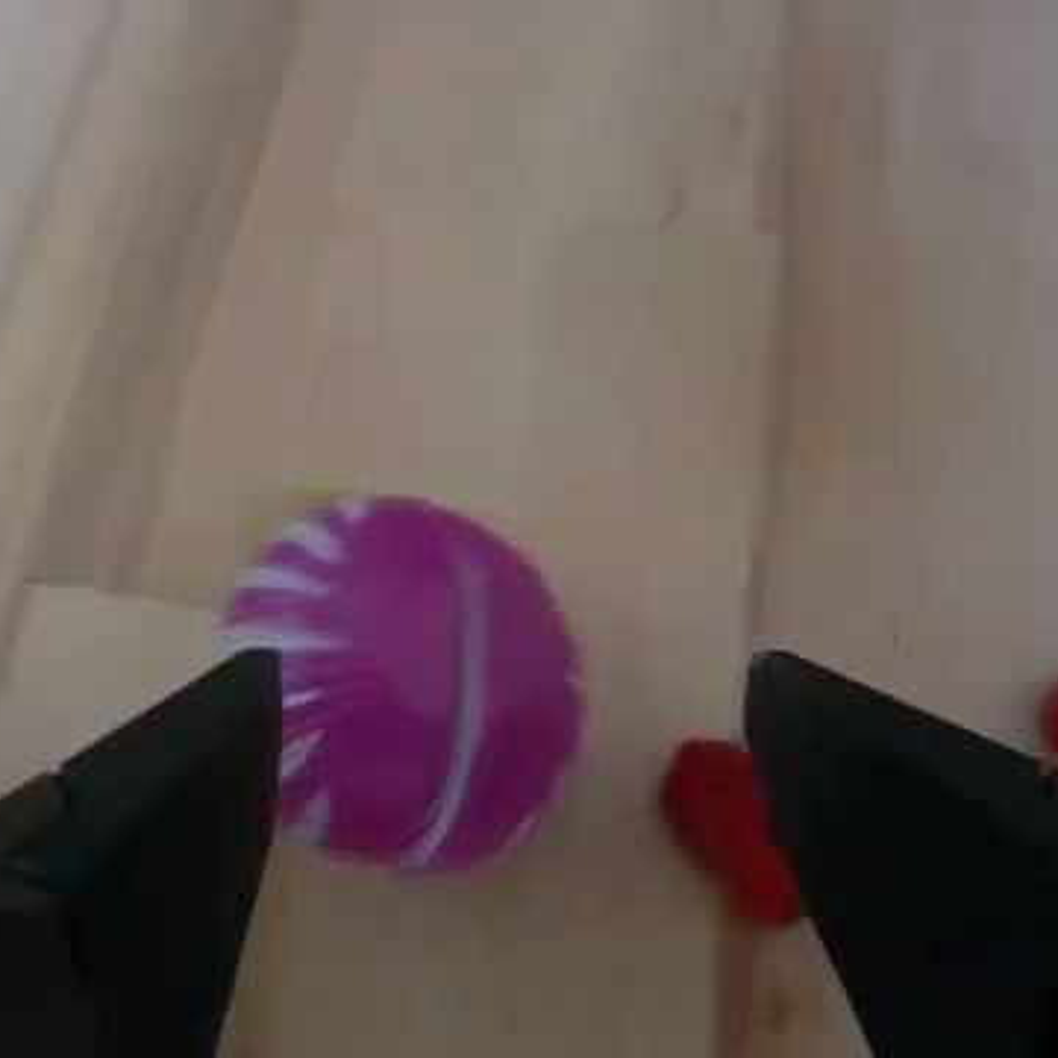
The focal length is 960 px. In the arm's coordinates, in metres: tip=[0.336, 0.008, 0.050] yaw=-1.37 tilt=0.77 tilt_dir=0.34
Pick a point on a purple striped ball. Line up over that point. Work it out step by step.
Purple striped ball: pixel (409, 683)
Going straight down, the gripper lands at: (526, 743)
Offset right in the image: about -0.015 m
Offset up in the image: about 0.007 m
Image right, in the arm's axes = (cos(yaw), sin(yaw)) = (cos(-1.37), sin(-1.37)) = (0.199, -0.980)
Image up, in the arm's axes = (-sin(yaw), cos(yaw)) = (0.980, 0.199)
Move = offset right * image right + offset up * image up = -0.015 * (0.199, -0.980) + 0.007 * (0.980, 0.199) = (0.004, 0.016) m
New position = tip + move = (0.336, 0.008) + (0.004, 0.016) = (0.340, 0.024) m
Distance to move = sqrt(0.004^2 + 0.016^2) = 0.016 m
Lined up before moving (within 0.02 m)? 0.016 < 0.02, so yes
